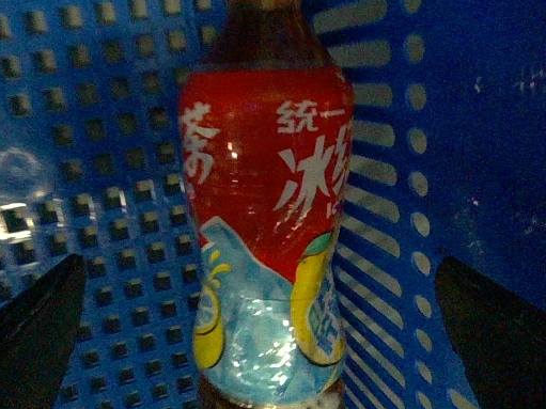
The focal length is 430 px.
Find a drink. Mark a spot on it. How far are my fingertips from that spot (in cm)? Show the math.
Where the fingertips would meet: at (254, 271), depth ≈ 10.0 cm
Drink: at (266, 182), depth ≈ 13.6 cm
Forward = object depth − fingertip depth = 13.6 − 10.0 = 3.6 cm
Right of the fingertips ≈ 0.7 cm
Down from the fingertips ≈ -2.1 cm
Straight-line distance = √(forward² + right² + down²) = √(3.6² + 0.7² + (-2.1)²) = 4.2 cm
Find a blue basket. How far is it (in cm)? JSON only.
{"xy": [6, 128], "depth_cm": 16.8}
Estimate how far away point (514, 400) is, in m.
0.08
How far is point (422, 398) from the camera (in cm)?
16.3
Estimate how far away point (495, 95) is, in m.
0.10
